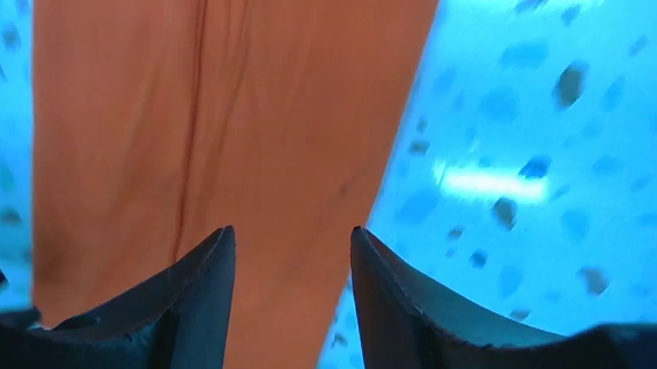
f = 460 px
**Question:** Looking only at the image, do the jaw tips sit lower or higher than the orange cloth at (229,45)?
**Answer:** lower

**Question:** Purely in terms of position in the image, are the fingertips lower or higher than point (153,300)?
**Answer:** higher

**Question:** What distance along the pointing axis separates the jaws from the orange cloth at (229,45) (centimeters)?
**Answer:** 13.5

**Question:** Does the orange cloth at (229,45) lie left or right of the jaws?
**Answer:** left

